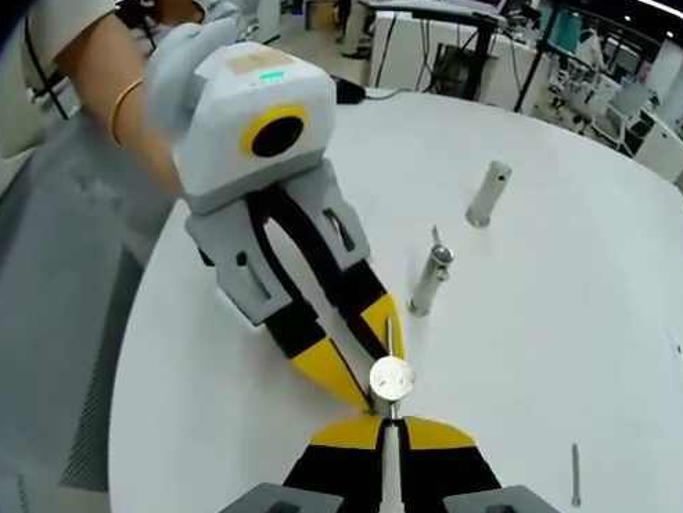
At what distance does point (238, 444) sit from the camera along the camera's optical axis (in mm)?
148

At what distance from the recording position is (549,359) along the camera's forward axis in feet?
0.569

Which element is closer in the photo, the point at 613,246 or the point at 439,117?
the point at 613,246

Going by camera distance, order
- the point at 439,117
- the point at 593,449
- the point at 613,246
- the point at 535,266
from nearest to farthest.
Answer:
the point at 593,449, the point at 535,266, the point at 613,246, the point at 439,117

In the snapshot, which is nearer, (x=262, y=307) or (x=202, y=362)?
(x=262, y=307)

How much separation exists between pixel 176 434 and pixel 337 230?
171mm

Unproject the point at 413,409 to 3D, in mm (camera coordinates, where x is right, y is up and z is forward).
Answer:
(43, -95, 160)

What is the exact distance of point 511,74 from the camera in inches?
56.74

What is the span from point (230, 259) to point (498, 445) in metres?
0.192

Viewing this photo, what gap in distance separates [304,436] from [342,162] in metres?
0.262

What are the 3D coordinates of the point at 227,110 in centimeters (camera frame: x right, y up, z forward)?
(-4.0, 5.0, 8.6)

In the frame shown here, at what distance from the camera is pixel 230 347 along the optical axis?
0.614 feet

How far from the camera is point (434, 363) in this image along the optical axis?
0.586 feet

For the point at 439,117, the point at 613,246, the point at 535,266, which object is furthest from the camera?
the point at 439,117

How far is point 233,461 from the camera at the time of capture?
14.1 centimetres

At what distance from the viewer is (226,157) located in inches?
4.03

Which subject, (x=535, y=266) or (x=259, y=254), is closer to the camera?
(x=259, y=254)

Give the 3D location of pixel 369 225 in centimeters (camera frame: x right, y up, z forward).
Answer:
(2.4, 2.7, 25.2)

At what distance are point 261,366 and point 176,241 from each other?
150 millimetres

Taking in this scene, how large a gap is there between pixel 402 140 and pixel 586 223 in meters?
0.256

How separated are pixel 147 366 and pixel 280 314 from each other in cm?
14.0

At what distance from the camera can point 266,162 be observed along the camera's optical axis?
122 mm

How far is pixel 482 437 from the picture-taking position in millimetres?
145
